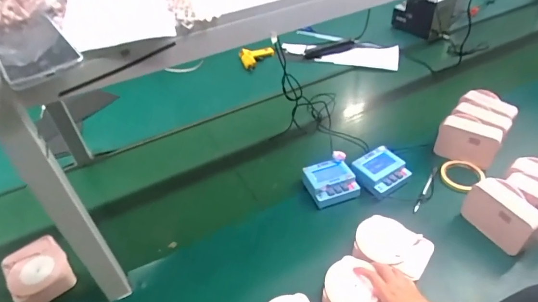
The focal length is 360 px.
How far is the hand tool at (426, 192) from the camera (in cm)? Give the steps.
Edges: (437, 168), (414, 213)
Actual span across the line of sight ~ 11.6 cm
Span in pixels = sqrt((437 - 414)**2 + (213 - 168)**2) = 51 px
Depth = focal length * actual span / span in pixels = 360 * 11.6 / 51 = 81.9 cm
